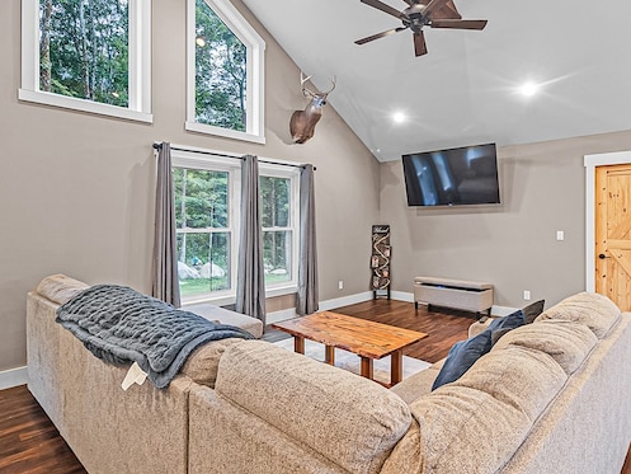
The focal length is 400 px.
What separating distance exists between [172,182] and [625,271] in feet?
16.4

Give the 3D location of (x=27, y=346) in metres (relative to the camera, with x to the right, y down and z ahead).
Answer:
(-2.06, 0.78, 3.05)

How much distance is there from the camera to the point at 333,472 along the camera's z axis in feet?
2.91

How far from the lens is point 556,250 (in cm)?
470

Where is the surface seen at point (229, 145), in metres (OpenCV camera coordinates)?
(-0.97, -1.05, 4.59)

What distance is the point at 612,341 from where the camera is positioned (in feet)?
5.41

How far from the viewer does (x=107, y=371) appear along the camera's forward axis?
1.71 m

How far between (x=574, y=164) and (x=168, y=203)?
15.1 ft

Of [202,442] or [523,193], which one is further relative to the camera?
[523,193]

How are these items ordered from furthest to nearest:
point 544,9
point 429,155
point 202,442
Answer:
point 429,155 → point 544,9 → point 202,442

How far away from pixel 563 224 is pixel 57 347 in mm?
5067

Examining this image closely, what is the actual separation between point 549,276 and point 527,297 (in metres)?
0.40

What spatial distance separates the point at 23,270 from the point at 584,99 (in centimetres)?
554

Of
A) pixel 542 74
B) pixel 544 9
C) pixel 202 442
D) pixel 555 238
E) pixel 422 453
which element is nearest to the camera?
pixel 422 453

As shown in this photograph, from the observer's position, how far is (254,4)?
185 inches

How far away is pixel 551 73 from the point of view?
12.7ft

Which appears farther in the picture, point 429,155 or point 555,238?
point 429,155

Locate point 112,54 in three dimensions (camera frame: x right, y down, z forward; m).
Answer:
(-1.94, -1.76, 3.92)

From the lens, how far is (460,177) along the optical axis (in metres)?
5.34

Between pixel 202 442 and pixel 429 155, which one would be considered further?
pixel 429 155

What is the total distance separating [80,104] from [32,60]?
44 centimetres

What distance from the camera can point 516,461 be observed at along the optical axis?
0.91 meters

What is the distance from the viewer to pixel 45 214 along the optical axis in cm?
345
